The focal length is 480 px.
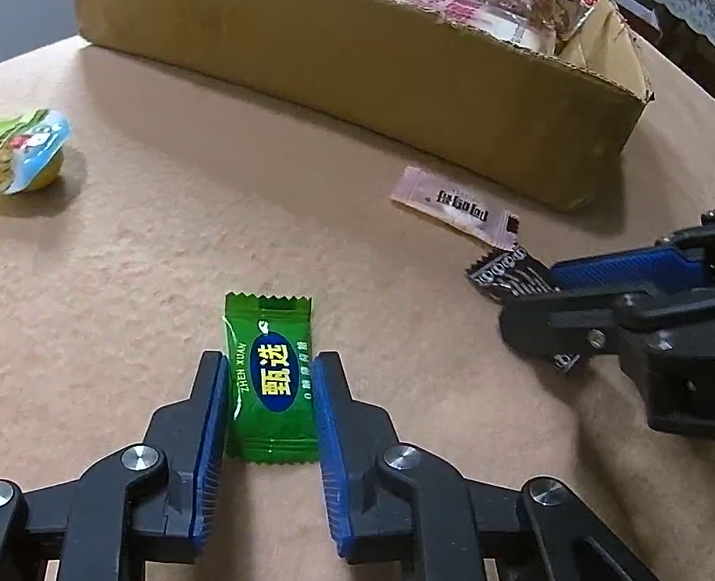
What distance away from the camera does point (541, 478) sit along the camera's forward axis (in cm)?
7.9

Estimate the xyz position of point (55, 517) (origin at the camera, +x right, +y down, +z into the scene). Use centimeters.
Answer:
(-4.7, 3.9, 6.2)

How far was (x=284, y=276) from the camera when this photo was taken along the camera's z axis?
14.6cm

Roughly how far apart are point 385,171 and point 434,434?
10.0cm

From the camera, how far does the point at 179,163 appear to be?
161mm

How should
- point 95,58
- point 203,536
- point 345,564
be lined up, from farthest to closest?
1. point 95,58
2. point 345,564
3. point 203,536

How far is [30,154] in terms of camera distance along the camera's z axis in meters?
0.125

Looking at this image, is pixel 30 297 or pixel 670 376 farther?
pixel 30 297

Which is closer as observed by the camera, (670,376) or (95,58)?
(670,376)

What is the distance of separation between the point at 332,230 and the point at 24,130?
0.114 metres

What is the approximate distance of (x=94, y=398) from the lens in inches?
4.37

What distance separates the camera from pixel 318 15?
144 millimetres

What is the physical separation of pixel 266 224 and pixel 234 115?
0.193ft

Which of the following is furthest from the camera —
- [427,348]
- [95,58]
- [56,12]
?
[56,12]

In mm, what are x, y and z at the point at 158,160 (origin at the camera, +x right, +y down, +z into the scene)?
(-72, -47, 159)

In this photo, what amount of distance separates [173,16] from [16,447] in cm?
16.8

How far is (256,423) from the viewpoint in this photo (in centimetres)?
11.3

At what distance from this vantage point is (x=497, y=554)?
0.073 m

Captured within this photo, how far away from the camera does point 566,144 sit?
15.9cm

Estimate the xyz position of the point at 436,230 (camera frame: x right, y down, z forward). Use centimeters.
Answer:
(2.8, -2.1, 16.9)

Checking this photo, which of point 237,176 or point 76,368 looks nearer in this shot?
point 76,368

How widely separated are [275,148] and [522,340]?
0.112 meters

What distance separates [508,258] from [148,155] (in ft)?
0.441
